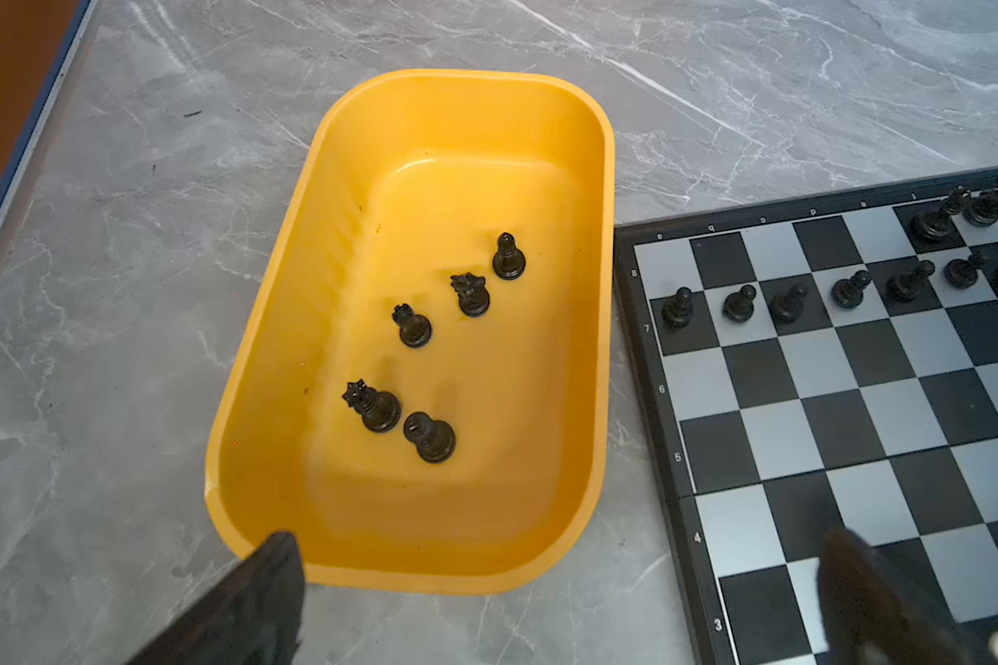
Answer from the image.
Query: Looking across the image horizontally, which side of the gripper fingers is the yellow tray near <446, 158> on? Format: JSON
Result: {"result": "left"}
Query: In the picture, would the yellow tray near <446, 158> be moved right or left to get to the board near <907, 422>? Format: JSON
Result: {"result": "right"}
